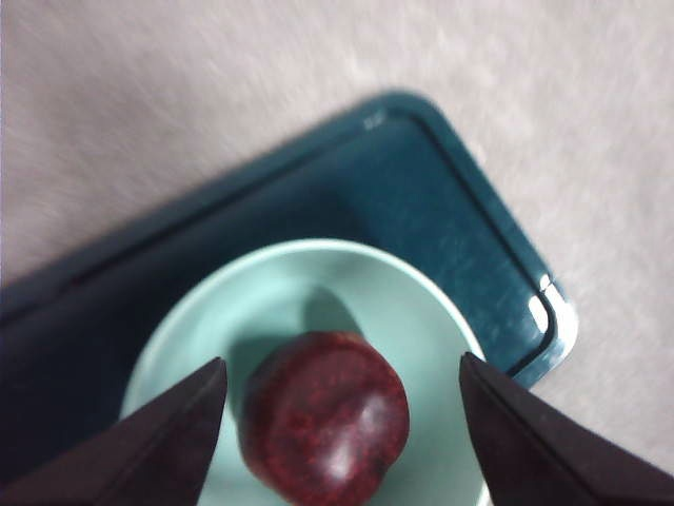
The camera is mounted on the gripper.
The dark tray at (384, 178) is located 13.6 centimeters from the end effector's fingertips.
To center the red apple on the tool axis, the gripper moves 0.8 centimeters left and 3.4 centimeters down.
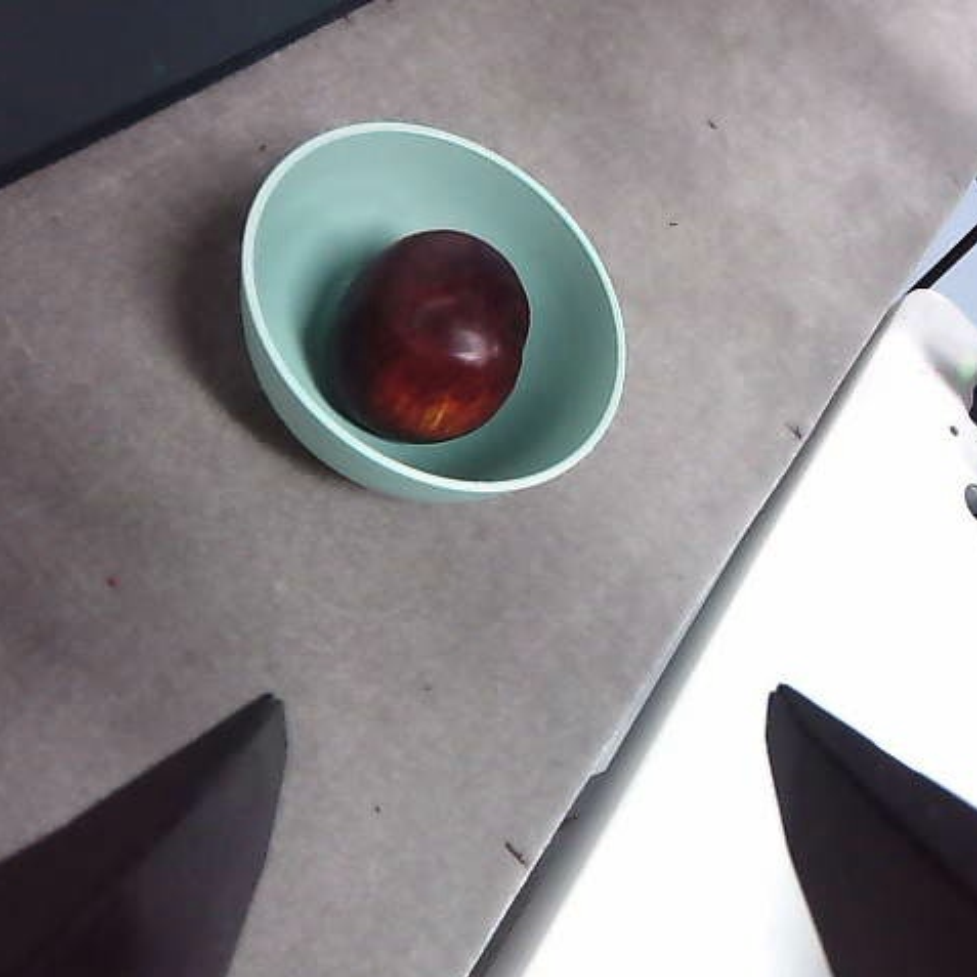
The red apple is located 16.4 centimeters from the end effector's fingertips.
